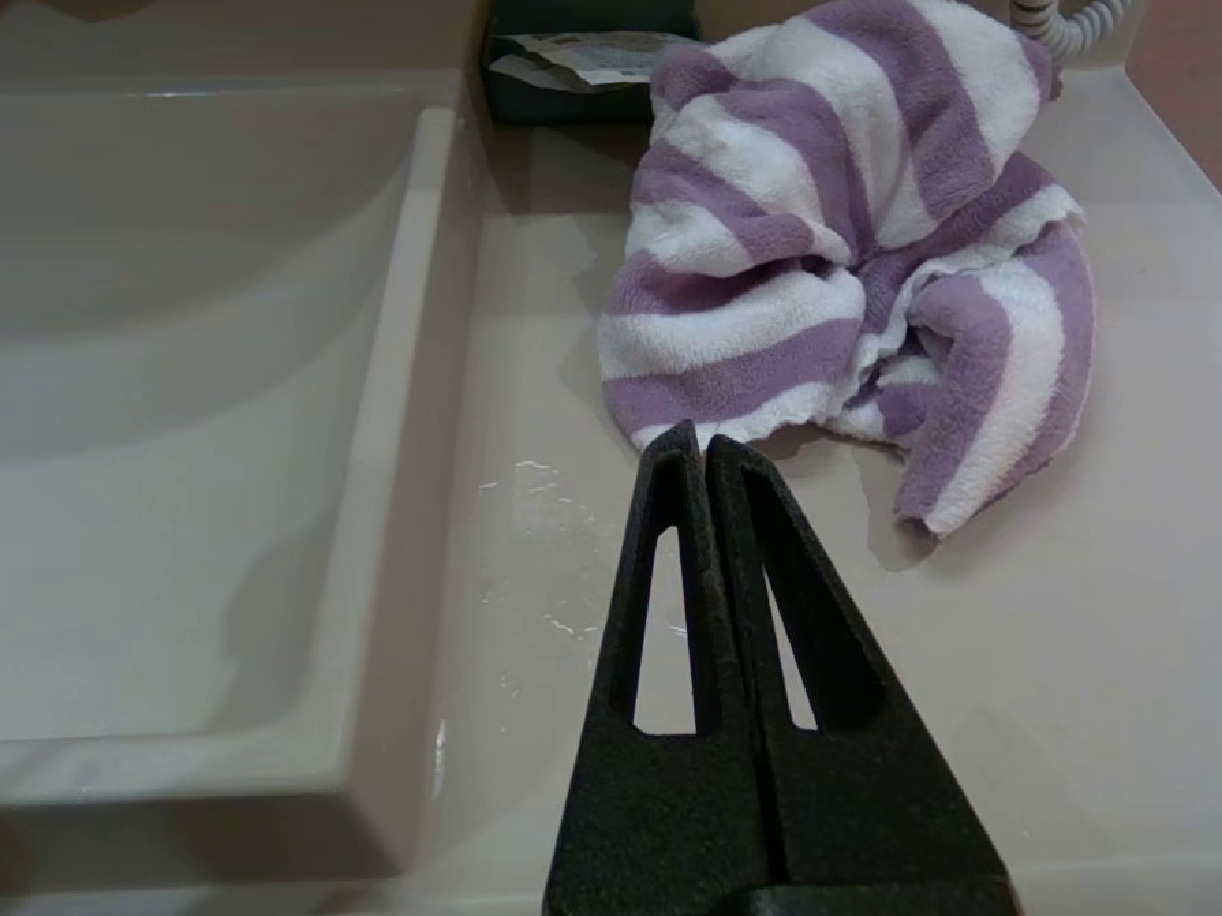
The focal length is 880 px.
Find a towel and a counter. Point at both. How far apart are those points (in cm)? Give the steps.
Towel: pixel (847, 258), depth ≈ 31.7 cm
Counter: pixel (1133, 657), depth ≈ 26.5 cm
Offset in the image plane ≈ 15.4 cm
Depth offset = 31.7 − 26.5 = 5.2 cm
Total distance = √(offset in the image plane² + depth offset²) = √(15.4² + 5.2²) = 16.3 cm
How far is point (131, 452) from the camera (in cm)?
38.2
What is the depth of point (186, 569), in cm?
33.2
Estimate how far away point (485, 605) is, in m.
0.28
